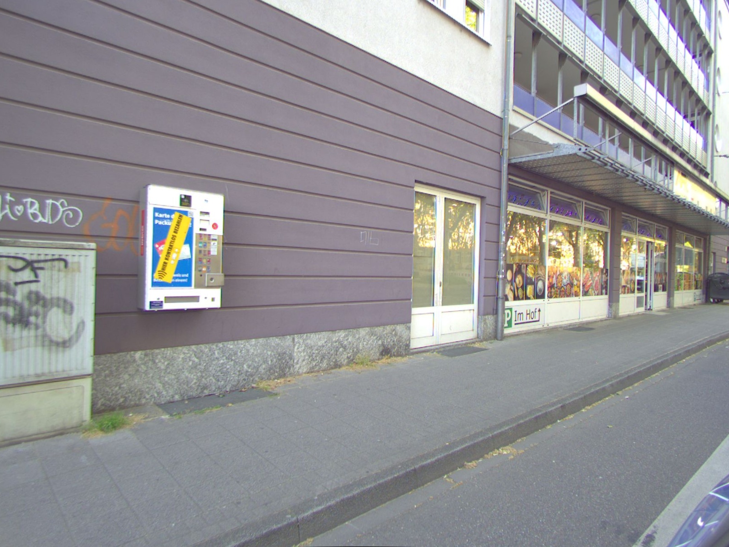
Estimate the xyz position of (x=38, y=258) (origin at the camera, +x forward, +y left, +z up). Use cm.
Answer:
(315, 228, 10)

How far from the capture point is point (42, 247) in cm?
320

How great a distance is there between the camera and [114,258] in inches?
151

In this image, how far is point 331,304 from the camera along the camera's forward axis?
5.52 m

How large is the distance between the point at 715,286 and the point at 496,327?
19.0m

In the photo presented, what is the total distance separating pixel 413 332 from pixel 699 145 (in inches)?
784

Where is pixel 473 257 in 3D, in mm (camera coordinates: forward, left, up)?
(7931, -1914, 269)

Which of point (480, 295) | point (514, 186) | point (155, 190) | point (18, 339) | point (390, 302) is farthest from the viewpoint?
point (514, 186)

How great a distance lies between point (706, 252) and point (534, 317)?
17.6m

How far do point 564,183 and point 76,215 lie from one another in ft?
30.8

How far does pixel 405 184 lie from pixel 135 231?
12.0ft

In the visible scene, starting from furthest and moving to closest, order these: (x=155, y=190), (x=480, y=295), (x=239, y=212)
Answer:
(x=480, y=295)
(x=239, y=212)
(x=155, y=190)

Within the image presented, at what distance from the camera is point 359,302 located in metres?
5.81

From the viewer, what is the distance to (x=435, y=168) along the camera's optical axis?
6.89 meters

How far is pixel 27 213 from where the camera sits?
341 cm

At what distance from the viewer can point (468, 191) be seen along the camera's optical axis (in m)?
7.62

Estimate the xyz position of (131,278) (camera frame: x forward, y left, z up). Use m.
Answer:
(3.92, 2.03, -0.04)

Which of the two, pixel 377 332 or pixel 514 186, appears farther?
pixel 514 186

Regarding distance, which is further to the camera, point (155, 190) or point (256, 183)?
point (256, 183)

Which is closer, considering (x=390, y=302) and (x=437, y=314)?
(x=390, y=302)

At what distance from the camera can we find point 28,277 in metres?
3.16

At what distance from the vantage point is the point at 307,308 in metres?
5.25

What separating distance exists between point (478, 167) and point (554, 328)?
13.4ft
